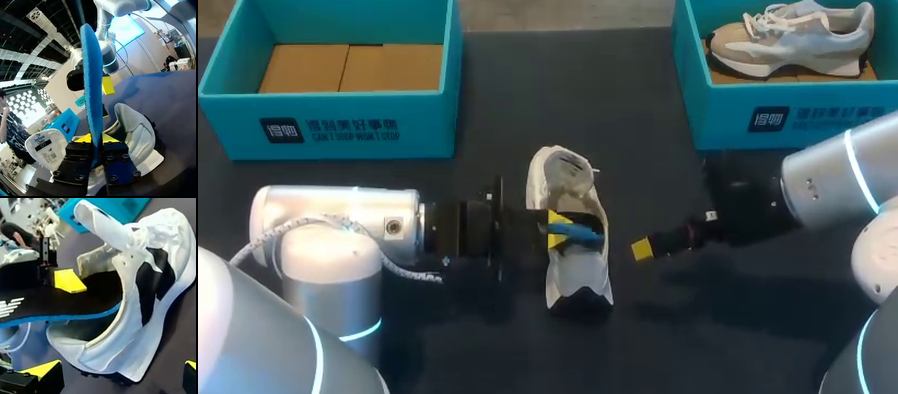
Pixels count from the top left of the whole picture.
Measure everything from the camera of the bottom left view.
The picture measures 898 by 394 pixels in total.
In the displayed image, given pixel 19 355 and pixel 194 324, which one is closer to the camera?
pixel 194 324

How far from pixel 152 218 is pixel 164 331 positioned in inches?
6.62

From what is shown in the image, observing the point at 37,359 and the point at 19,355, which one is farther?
the point at 19,355

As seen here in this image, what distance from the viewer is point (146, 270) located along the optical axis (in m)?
0.18

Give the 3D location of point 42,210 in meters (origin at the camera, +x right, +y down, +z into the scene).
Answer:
(-2.394, -3.460, 5.998)

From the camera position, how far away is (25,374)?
0.262 ft

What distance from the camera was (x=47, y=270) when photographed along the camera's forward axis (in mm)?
231

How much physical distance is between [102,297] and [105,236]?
6.3cm

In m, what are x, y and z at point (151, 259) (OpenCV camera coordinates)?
(0.063, -0.045, 0.190)

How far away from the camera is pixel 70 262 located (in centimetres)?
60.7

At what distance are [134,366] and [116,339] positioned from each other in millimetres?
54

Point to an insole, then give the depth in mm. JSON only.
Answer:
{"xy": [33, 306], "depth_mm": 149}

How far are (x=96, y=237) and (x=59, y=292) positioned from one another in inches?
16.32

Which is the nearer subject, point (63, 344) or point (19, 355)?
point (63, 344)

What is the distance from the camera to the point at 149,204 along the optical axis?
40.6 centimetres

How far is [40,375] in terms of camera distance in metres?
0.08

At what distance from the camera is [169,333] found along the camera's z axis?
200 millimetres

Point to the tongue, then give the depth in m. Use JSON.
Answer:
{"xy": [101, 226], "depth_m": 0.158}

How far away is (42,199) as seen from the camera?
586.3cm
